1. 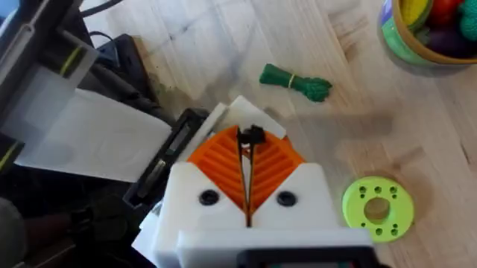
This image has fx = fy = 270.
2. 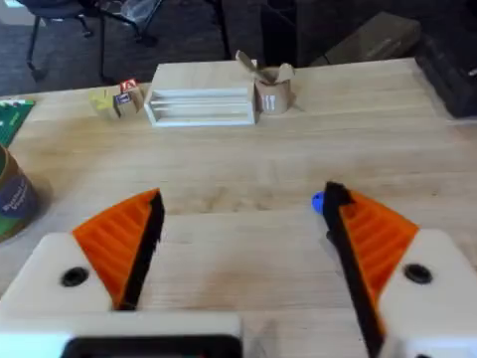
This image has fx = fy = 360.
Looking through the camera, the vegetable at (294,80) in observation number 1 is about 38.7 cm away.
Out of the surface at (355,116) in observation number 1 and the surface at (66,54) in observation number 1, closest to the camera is the surface at (66,54) in observation number 1.
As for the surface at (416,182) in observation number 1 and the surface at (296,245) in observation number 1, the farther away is the surface at (416,182) in observation number 1.
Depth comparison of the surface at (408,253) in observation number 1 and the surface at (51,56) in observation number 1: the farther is the surface at (408,253) in observation number 1.
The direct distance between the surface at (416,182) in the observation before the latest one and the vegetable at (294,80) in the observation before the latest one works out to 22.2 cm.
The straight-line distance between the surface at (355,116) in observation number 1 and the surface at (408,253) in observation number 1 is 20.8 cm.
